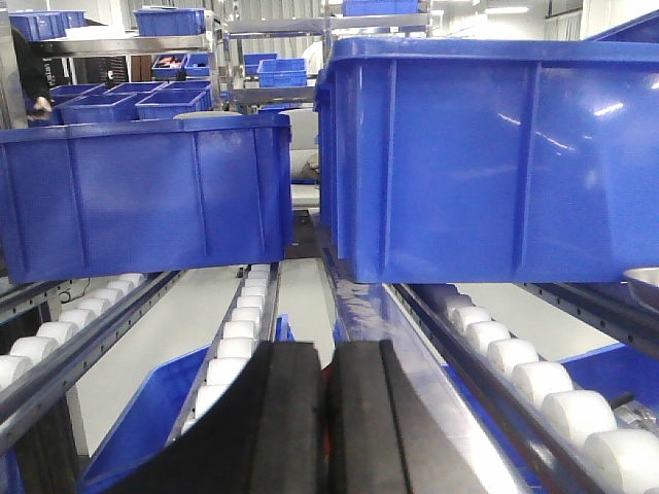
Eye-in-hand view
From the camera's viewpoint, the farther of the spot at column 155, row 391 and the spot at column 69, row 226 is the spot at column 155, row 391.
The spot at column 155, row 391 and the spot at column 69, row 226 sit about 70.0 centimetres from each other.
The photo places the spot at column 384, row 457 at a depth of 7.3 centimetres.
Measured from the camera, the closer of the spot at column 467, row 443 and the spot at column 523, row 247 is the spot at column 467, row 443.
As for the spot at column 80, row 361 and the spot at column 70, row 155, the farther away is the spot at column 70, row 155.
